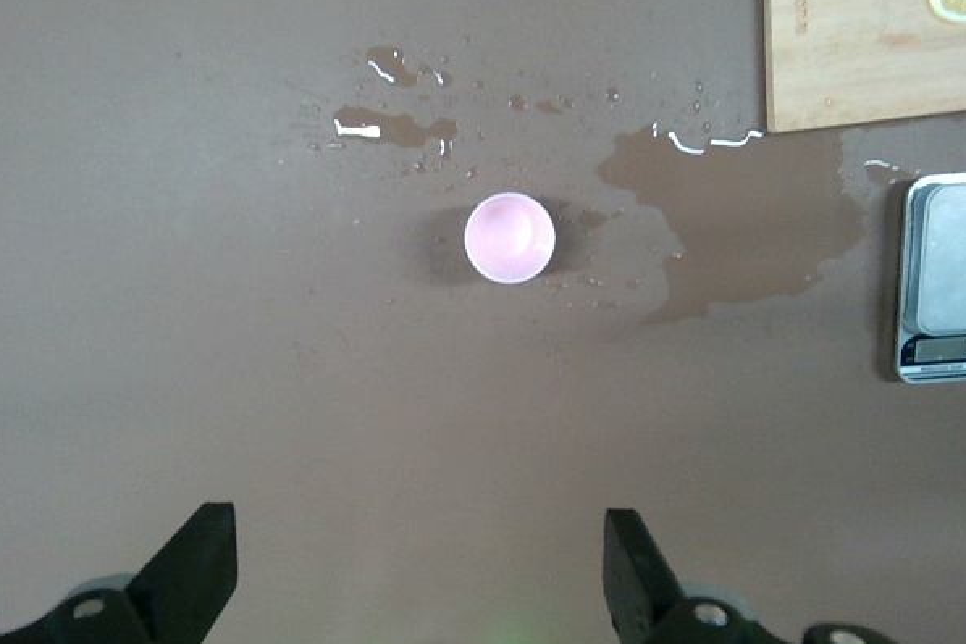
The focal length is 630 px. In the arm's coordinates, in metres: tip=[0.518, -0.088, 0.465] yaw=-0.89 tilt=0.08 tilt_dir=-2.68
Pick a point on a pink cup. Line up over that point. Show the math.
Pink cup: pixel (511, 234)
Spot straight below the gripper: (458, 292)
Error right in the picture ≈ 0.049 m
Error up in the picture ≈ 0.059 m
Picture right, in the arm's axes = (cos(yaw), sin(yaw)) = (cos(-0.89), sin(-0.89)) = (0.629, -0.777)
Picture up, in the arm's axes = (-sin(yaw), cos(yaw)) = (0.777, 0.629)
Move = error right × picture right + error up × picture up = 0.049 × (0.629, -0.777) + 0.059 × (0.777, 0.629) = (0.077, -0.001) m
Target = tip + move = (0.518, -0.088) + (0.077, -0.001) = (0.595, -0.089) m
Distance to move = √(0.077² + (-0.001)²) = 0.077 m
Lined up to begin with (within 0.02 m)? 0.077 ≥ 0.02, so no
